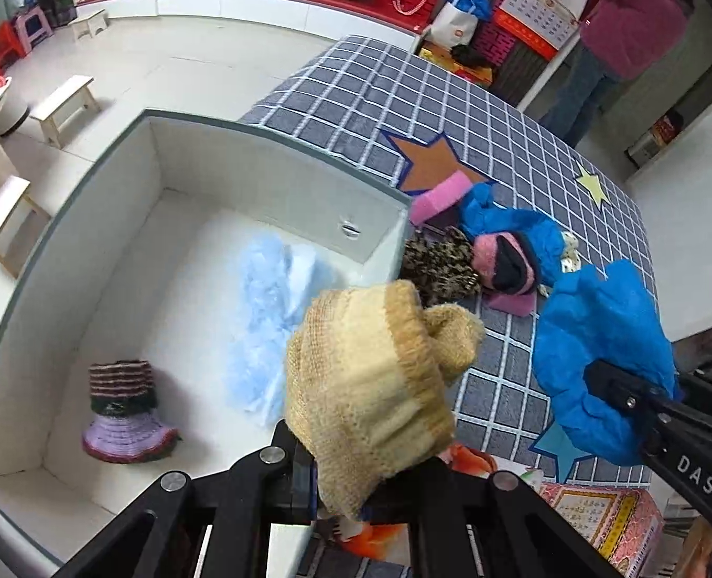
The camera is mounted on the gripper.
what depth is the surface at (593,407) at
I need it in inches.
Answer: 5.0 inches
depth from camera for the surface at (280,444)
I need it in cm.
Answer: 8.2 centimetres
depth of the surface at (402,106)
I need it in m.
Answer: 0.393 metres
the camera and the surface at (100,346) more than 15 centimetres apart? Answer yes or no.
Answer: Yes
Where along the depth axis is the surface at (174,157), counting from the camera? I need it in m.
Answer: 0.220 metres
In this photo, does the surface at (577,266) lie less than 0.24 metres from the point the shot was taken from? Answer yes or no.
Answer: No
